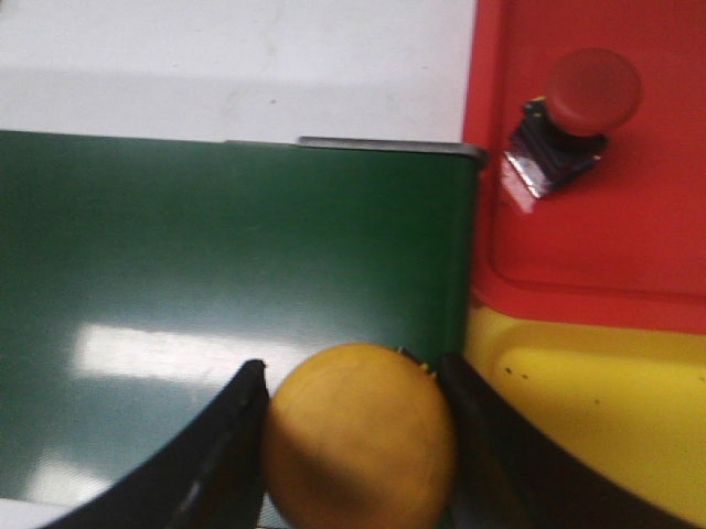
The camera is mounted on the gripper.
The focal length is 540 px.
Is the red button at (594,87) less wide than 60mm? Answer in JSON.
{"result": true}
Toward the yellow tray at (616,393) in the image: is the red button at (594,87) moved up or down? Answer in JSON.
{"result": "down"}
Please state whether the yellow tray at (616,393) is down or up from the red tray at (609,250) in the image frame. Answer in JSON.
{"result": "down"}
